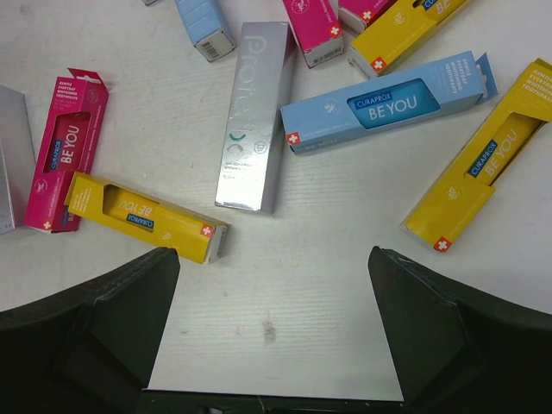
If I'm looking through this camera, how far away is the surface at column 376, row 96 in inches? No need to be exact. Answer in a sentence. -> It's 11 inches away.
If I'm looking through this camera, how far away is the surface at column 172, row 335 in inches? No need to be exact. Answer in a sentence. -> It's 13 inches away.
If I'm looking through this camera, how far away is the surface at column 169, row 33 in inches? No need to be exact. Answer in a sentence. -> It's 14 inches away.
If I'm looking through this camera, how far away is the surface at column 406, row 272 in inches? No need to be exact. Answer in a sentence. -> It's 4 inches away.
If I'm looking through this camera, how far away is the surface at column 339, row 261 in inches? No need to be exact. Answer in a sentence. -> It's 12 inches away.
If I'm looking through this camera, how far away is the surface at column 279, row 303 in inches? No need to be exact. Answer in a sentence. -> It's 12 inches away.
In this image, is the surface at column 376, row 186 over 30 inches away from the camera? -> No.
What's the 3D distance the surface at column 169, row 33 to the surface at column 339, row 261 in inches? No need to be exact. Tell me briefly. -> Around 12 inches.
